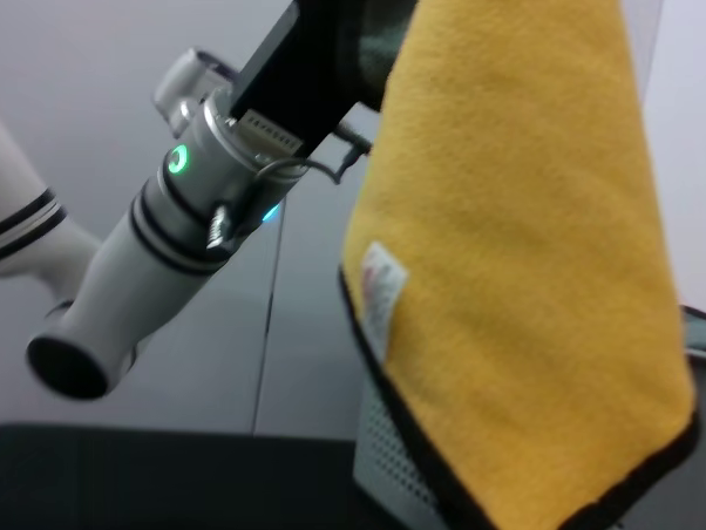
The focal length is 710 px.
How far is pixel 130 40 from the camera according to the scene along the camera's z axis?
67.4 centimetres

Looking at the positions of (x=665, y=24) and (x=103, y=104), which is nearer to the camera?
(x=103, y=104)

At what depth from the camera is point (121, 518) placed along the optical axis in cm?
50.8

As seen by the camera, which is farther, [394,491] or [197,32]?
[197,32]

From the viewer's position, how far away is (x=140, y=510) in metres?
0.52

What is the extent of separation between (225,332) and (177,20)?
0.31 m

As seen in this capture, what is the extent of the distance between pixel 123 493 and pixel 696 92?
2.195 ft

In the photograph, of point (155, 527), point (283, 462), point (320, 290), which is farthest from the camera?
point (320, 290)

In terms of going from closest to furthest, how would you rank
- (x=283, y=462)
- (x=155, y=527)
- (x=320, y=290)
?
(x=155, y=527) → (x=283, y=462) → (x=320, y=290)

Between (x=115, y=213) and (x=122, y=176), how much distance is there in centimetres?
3.6

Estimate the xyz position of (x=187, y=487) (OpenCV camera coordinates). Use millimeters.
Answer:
(-132, 178, 571)

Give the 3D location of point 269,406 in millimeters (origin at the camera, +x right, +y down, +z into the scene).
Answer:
(-88, 148, 745)

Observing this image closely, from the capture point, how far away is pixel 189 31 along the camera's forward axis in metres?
0.69

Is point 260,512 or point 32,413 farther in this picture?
point 32,413

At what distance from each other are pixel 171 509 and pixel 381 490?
16.4 cm

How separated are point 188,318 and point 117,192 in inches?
5.47

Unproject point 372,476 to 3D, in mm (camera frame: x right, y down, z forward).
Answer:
(16, 177, 594)

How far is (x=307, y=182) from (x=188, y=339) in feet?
0.66

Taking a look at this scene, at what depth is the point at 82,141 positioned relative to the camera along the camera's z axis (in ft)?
2.21

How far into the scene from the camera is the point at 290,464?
653 millimetres

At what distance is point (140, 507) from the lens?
0.53 metres

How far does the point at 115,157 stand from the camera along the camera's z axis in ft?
2.23

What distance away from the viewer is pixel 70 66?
0.66 metres
